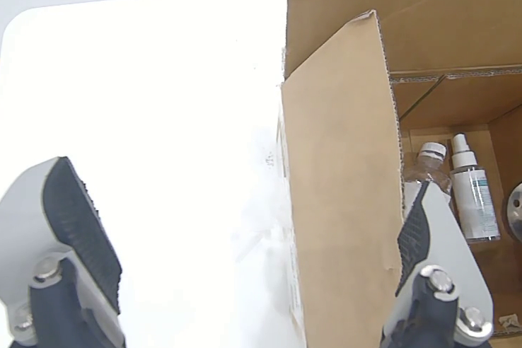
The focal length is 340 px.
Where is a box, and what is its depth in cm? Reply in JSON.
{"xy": [340, 159], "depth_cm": 23.2}
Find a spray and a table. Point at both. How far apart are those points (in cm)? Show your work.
Spray: pixel (471, 192), depth ≈ 41.0 cm
Table: pixel (131, 88), depth ≈ 48.9 cm
Difference in the image plane ≈ 47.1 cm
Depth difference = 48.9 - 41.0 = 7.9 cm
Distance = sqrt(difference in the image plane^2 + depth difference^2) = sqrt(47.1^2 + 7.9^2) = 47.8 cm
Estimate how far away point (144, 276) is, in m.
0.437
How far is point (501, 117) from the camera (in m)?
0.433
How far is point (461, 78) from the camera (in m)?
0.321
